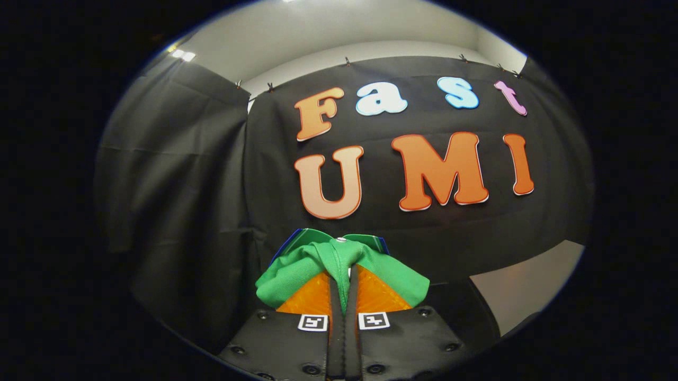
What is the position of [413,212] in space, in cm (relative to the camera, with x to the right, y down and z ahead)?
(26.3, 6.7, 61.7)

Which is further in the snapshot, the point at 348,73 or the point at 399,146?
the point at 348,73

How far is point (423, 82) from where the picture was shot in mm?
628

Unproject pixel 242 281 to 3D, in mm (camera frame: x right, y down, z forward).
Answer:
(-500, 480, 658)

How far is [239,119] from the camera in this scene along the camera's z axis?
32.90 inches

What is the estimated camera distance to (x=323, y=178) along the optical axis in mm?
760

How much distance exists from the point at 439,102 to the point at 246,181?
1.058m

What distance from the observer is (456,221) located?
555mm

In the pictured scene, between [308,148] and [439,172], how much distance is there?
603 mm

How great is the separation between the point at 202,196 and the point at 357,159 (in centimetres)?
71.7

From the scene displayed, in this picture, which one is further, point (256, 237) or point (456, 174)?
point (256, 237)

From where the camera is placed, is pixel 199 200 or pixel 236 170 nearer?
pixel 199 200

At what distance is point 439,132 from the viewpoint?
0.594 meters

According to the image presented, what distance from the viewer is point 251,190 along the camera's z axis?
2.639 feet

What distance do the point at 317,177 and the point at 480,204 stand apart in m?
0.708

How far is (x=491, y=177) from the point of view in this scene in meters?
0.508

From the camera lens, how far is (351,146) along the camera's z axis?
0.721 metres
